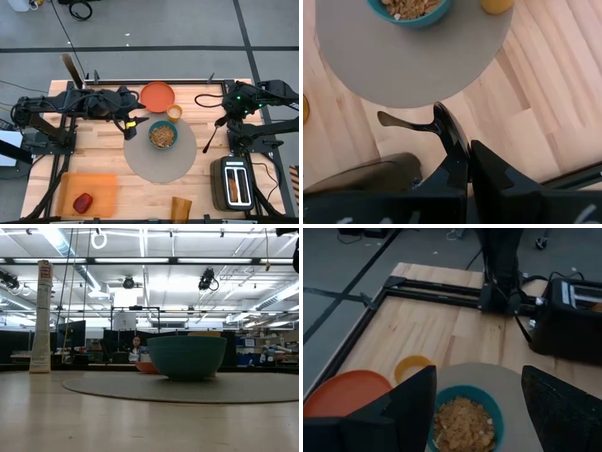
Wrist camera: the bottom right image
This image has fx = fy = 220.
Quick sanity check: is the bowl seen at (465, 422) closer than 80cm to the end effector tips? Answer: Yes
